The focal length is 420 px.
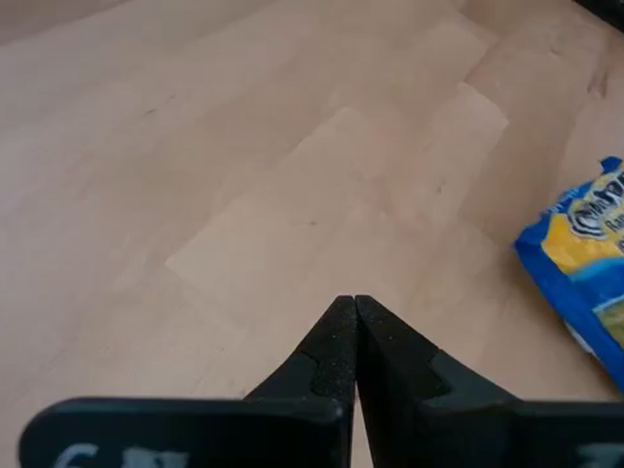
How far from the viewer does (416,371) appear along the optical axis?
0.217 ft

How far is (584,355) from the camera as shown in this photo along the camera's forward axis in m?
0.23

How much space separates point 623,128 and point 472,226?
242 mm

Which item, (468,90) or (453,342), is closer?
(453,342)

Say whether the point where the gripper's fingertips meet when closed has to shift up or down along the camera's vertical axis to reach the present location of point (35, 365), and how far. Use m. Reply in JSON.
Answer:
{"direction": "down", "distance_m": 0.026}

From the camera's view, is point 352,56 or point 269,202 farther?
point 352,56

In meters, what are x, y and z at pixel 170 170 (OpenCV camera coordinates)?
(-0.069, -0.031, 0.206)

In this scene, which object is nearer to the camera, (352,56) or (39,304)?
(39,304)

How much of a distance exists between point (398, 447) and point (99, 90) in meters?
0.22

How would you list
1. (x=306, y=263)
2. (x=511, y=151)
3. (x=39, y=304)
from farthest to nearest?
1. (x=511, y=151)
2. (x=306, y=263)
3. (x=39, y=304)

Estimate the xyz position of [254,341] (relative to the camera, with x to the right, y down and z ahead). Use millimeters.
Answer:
(-24, 45, 175)

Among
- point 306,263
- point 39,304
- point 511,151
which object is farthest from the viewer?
point 511,151

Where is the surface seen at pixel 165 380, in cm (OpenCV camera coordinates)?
(-5.5, 5.5, 15.7)

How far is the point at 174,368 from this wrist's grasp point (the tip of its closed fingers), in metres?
0.09

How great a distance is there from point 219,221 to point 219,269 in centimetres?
2.5

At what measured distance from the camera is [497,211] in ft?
0.87

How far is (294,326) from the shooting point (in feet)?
0.60

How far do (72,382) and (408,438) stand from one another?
132mm

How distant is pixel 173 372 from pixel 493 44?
38.3 cm

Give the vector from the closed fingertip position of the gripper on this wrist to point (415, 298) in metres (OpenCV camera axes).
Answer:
(0.042, 0.012, 0.102)

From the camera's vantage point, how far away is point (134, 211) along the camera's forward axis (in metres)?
0.19

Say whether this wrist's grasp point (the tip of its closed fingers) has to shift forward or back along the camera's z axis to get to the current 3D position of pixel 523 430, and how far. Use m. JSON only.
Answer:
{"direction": "back", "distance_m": 0.074}

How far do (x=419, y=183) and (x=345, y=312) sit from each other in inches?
7.02

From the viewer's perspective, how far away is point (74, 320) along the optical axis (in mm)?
158

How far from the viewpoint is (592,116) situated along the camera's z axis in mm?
370

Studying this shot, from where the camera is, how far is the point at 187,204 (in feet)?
0.65

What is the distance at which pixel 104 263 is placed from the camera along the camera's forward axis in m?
0.17
